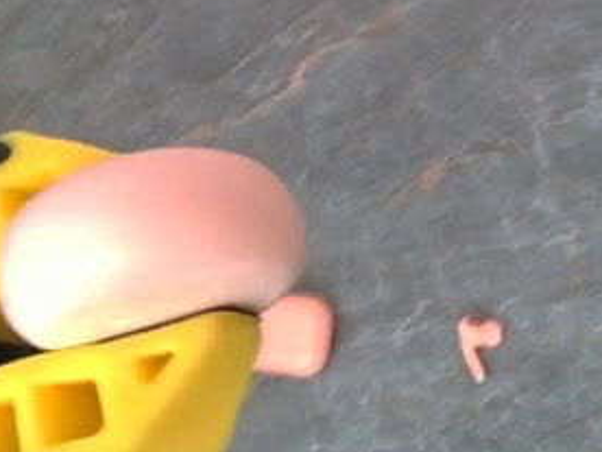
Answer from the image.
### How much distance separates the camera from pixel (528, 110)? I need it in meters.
Maybe 0.454 m.

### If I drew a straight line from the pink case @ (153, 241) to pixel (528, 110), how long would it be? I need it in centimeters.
That's roughly 36.5 cm.

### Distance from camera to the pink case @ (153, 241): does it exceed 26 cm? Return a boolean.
False

